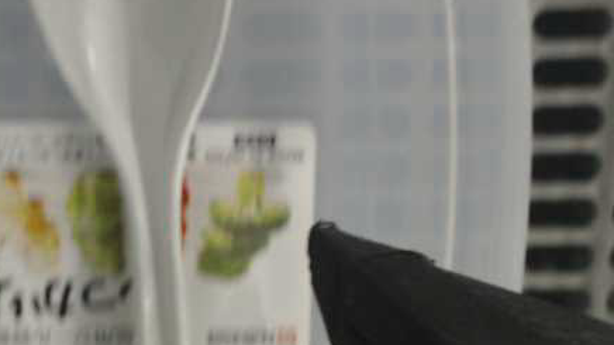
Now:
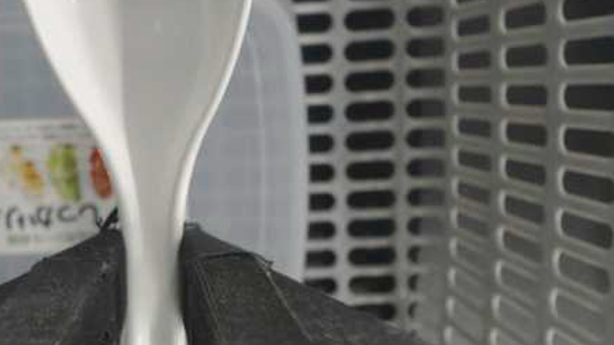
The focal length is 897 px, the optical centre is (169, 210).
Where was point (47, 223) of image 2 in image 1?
[62, 310]
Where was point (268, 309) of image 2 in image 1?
on the gripper
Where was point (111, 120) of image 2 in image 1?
moved
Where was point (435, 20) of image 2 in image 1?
out of view
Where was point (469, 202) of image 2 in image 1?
out of view
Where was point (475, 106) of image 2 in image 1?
out of view
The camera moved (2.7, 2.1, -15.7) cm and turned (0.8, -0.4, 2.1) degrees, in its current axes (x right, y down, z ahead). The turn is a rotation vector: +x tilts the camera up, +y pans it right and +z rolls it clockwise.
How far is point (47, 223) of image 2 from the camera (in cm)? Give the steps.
Same point in image 1: (62, 310)
Lens distortion: small
Corrected for the turn = (62, 310) rotated by (-0.8, 0.4, -2.1) degrees = (72, 326)
Disparity in y = 326 - 223 = 103 px
Pixels from centre = 326 - 210 = 116 px
Depth = (focal length · move down - pixels from centre · move ahead) / disparity = (897 · 2.1 - 116 · (-15.7)) / 103 = (1883.7 - (-1821.2)) / 103 = 3704.9 / 103 = 36.0 cm
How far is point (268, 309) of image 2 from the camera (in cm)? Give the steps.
Same point in image 1: it moves with the camera, so can't triangulate
Estimated depth ≈ 11.2 cm
